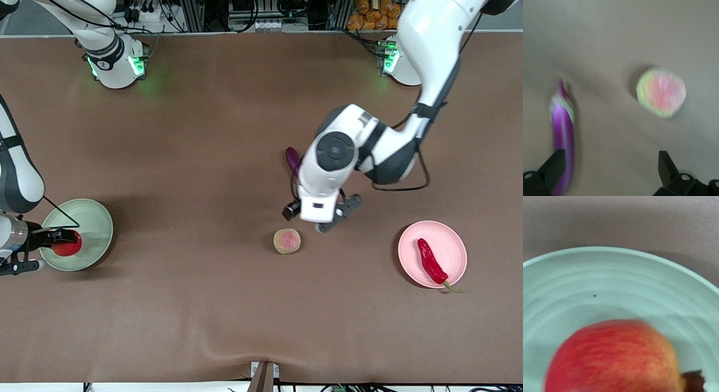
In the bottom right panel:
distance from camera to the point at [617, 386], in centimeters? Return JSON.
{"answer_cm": 15}
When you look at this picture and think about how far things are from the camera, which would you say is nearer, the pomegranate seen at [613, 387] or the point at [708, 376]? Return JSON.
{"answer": "pomegranate seen at [613, 387]"}
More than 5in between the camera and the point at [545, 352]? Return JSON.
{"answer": true}
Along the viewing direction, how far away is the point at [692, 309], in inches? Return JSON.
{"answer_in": 8}
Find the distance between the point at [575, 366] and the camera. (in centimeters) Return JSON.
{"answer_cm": 16}
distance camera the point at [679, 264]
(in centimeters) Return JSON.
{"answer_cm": 21}
